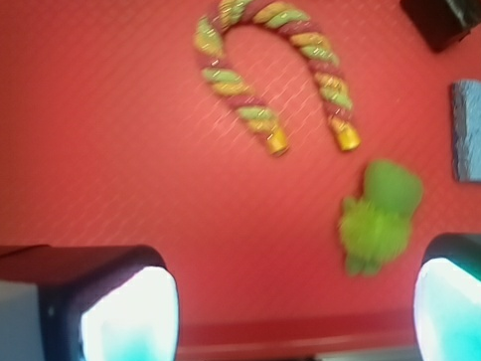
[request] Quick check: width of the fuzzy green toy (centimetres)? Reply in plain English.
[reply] Width-wise, the fuzzy green toy comes in at 4.2 cm.
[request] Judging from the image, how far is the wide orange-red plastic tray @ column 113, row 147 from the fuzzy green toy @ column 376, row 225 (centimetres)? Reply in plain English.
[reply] Measured point to point, the wide orange-red plastic tray @ column 113, row 147 and the fuzzy green toy @ column 376, row 225 are 17.5 cm apart.
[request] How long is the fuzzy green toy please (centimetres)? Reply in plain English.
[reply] The estimate for the length of the fuzzy green toy is 7.4 cm.
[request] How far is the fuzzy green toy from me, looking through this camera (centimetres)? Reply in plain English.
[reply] The camera sees the fuzzy green toy at a depth of 19.2 cm.
